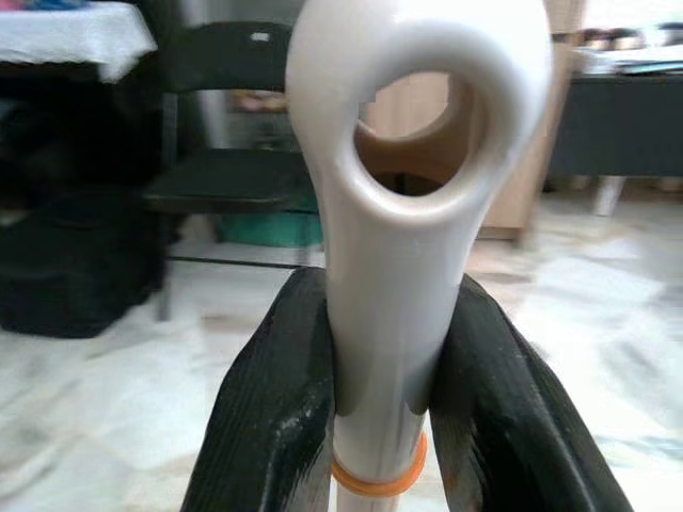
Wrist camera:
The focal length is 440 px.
The point at column 37, row 54 closer than the point at column 450, row 257?
=> No.
In terms of distance from the camera, does the point at column 162, row 461 exceed the point at column 622, row 382?
=> No.
Say the depth of the point at column 73, row 422. Give it in mm.
=> 972 millimeters.
